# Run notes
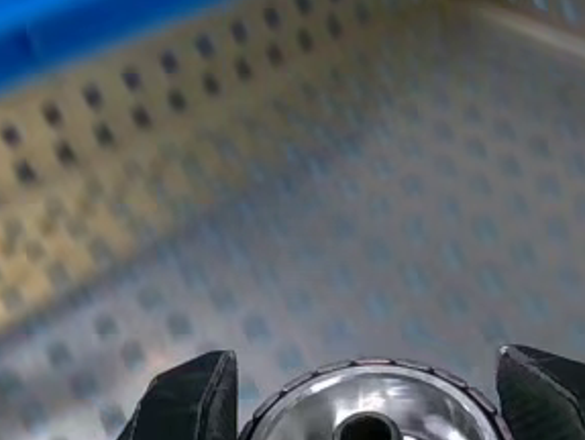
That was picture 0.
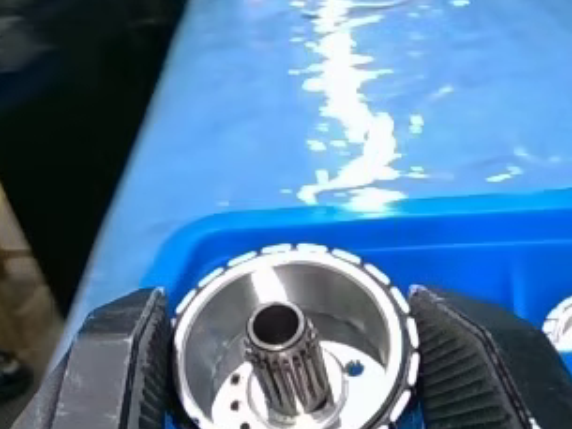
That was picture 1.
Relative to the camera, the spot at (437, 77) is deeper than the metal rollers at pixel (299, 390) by 15.5 in.
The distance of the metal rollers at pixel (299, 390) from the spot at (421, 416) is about 0.7 in.
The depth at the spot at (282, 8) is 27.7 in.
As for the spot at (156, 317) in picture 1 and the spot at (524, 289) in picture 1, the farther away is the spot at (524, 289) in picture 1.
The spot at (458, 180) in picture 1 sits 14.4 in from the camera.
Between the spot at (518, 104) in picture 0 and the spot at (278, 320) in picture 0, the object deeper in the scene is the spot at (518, 104) in picture 0.
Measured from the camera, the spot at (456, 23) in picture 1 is 22.0 in away.
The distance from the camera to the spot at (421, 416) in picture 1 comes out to 3.7 in.
